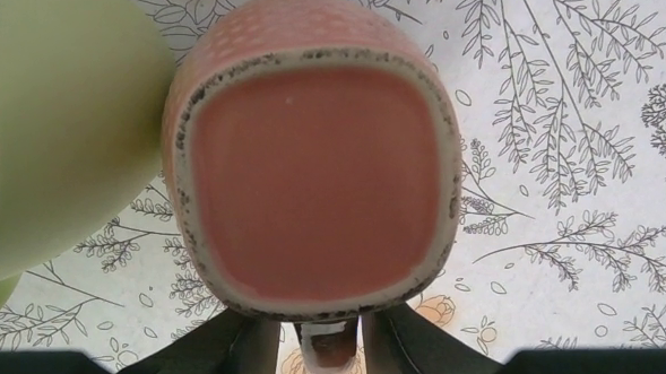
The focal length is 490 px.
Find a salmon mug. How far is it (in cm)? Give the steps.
Pixel: (312, 144)
Opposite edges: (201, 276), (421, 51)
Apparent size = sqrt((421 - 201)^2 + (276 - 51)^2) = 315 px
True size: about 5.4 cm
Distance from the camera = focal length * true size / apparent size = 490 * 5.4 / 315 = 8.4 cm
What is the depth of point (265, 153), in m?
0.080
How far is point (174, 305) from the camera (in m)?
0.200
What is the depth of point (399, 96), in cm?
7.9
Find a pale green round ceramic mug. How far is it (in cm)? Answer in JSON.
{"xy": [13, 62], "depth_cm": 8.3}
